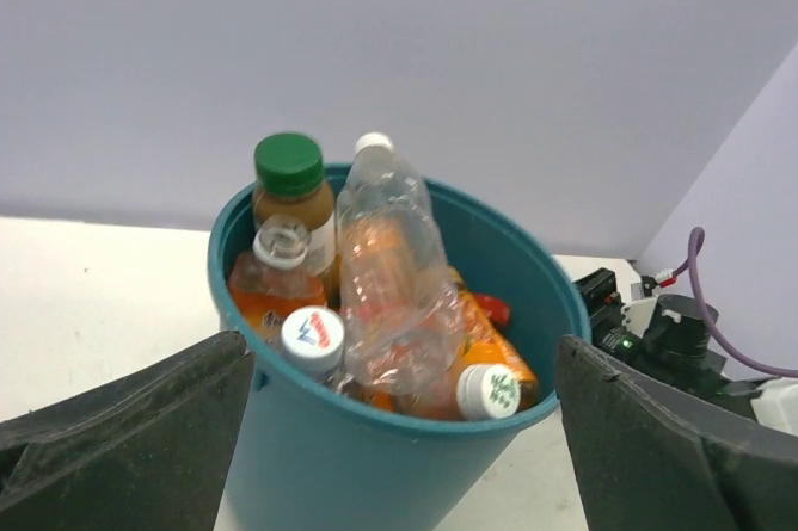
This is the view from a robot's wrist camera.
Operator: If I poke the left side of the bottle at 272,286, as seen in the image, does it move closer to the white cap at 487,382?
Robot: yes
Operator: Rotate the picture 90 degrees clockwise. Does the bottle at 272,286 end up above or below the white cap at 487,382?
Robot: above
